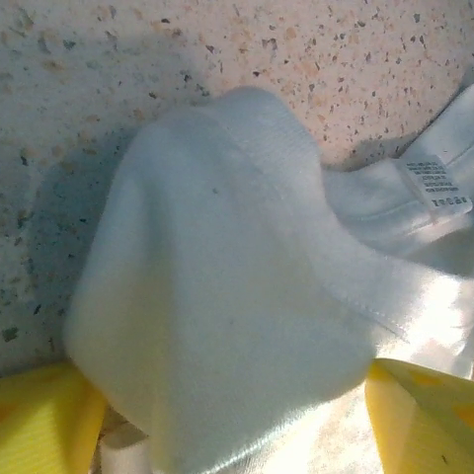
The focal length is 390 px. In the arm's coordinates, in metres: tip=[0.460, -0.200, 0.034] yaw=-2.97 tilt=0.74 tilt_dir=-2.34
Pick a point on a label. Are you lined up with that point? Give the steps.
Label: pixel (426, 173)
Going straight down, the gripper lands at: (235, 377)
Gap right in the picture ≈ 0.093 m
Gap up in the picture ≈ 0.055 m
Picture right, in the arm's axes = (cos(yaw), sin(yaw)) = (cos(-2.97), sin(-2.97)) = (-0.985, -0.171)
Picture up, in the arm's axes = (-sin(yaw), cos(yaw)) = (0.171, -0.985)
Move = gap right · picture right + gap up · picture up = 0.093 · (-0.985, -0.171) + 0.055 · (0.171, -0.985) = (-0.082, -0.070) m
New position = tip + move = (0.460, -0.200) + (-0.082, -0.070) = (0.378, -0.270) m
Distance to move = √((-0.082)² + (-0.070)²) = 0.108 m
Lined up (within 0.02 m)? 0.108 ≥ 0.02, so no
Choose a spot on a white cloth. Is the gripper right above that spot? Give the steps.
White cloth: pixel (251, 276)
Going straight down, the gripper lands at: (235, 377)
Gap right in the picture ≈ 0.000 m
Gap up in the picture ≈ 0.025 m
Picture right, in the arm's axes = (cos(yaw), sin(yaw)) = (cos(-2.97), sin(-2.97)) = (-0.985, -0.171)
Picture up, in the arm's axes = (-sin(yaw), cos(yaw)) = (0.171, -0.985)
Move = gap right · picture right + gap up · picture up = 0.000 · (-0.985, -0.171) + 0.025 · (0.171, -0.985) = (0.004, -0.025) m
New position = tip + move = (0.460, -0.200) + (0.004, -0.025) = (0.464, -0.225) m
Distance to move = √(0.004² + (-0.025)²) = 0.025 m
Lined up (within 0.02 m)? 0.025 ≥ 0.02, so no
